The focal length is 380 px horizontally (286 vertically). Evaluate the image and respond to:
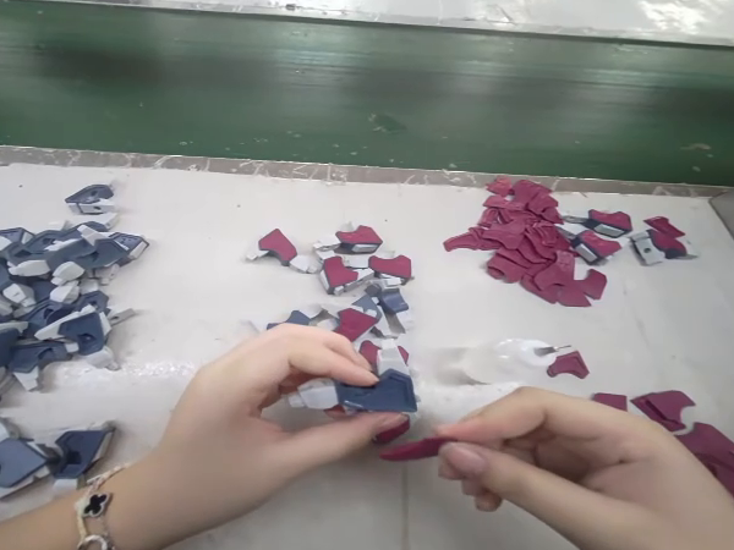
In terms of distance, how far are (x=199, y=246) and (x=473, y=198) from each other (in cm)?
27.3

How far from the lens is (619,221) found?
40.3 centimetres

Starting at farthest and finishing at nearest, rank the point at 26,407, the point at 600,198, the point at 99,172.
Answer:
the point at 600,198
the point at 99,172
the point at 26,407

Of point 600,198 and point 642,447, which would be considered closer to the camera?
point 642,447

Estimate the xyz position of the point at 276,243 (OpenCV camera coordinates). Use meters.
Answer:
(-0.078, -0.035, 0.314)

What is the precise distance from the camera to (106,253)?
0.27 meters

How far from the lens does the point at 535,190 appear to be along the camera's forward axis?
0.42 meters

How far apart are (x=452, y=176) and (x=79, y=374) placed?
411mm

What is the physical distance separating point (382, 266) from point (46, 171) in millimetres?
350

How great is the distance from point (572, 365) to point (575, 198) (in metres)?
0.23

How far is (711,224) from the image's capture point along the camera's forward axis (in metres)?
0.45

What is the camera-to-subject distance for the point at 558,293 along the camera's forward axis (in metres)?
0.37

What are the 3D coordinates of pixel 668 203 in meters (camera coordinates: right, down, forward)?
(0.304, -0.101, 0.453)

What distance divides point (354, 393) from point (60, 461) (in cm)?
19.9

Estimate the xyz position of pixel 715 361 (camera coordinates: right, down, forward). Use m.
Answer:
(0.275, 0.090, 0.371)

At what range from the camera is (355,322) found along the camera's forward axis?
28.2cm

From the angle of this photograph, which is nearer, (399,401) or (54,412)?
(399,401)

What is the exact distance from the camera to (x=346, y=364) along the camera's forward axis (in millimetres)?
174

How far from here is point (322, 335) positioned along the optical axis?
189 millimetres

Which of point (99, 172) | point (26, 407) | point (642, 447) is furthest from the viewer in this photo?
point (99, 172)

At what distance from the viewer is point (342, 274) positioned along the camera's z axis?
1.033 ft

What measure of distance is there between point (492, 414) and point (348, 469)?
14.5cm
